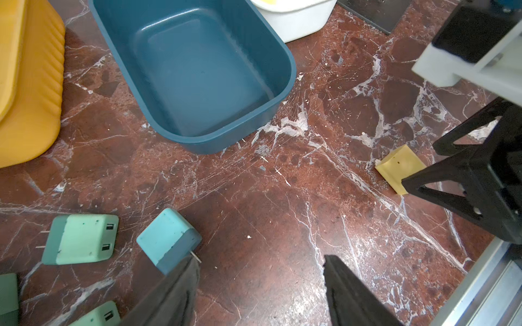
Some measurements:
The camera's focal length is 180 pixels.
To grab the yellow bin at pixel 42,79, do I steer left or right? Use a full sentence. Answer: Aligning the TCP with the yellow bin at pixel 42,79 requires a shift to the left.
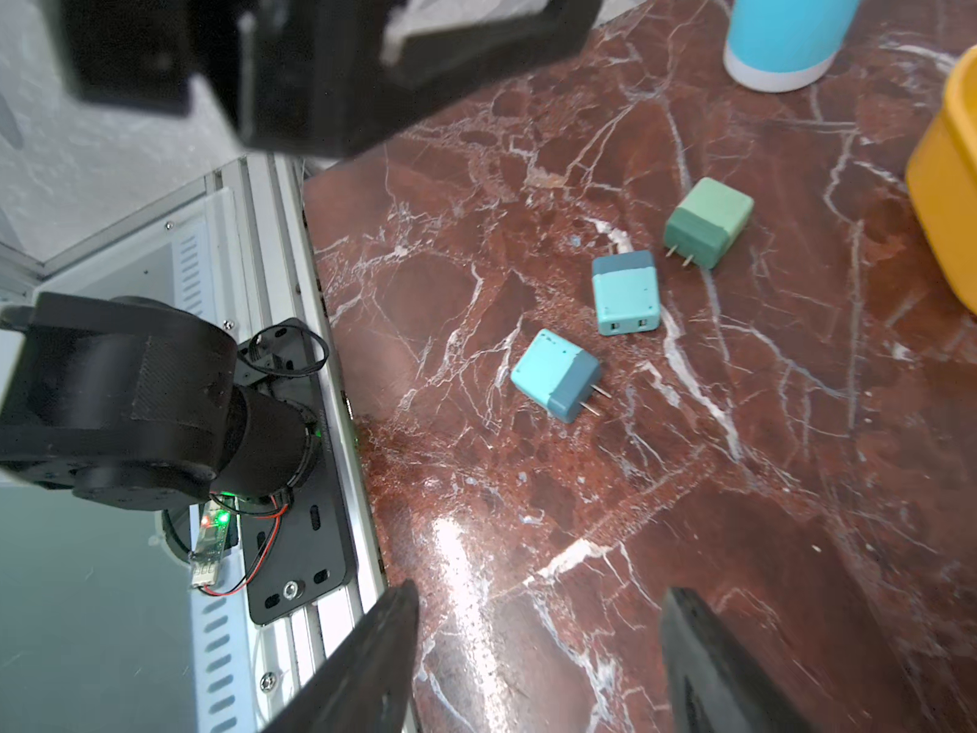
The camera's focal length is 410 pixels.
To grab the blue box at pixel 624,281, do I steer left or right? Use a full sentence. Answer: Aligning the TCP with the blue box at pixel 624,281 requires a shift to the right.
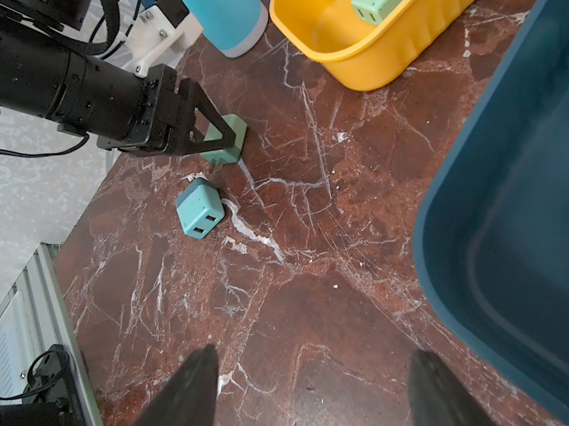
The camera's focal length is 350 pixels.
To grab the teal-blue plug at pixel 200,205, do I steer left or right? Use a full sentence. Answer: Aligning the TCP with the teal-blue plug at pixel 200,205 requires a shift to the left.
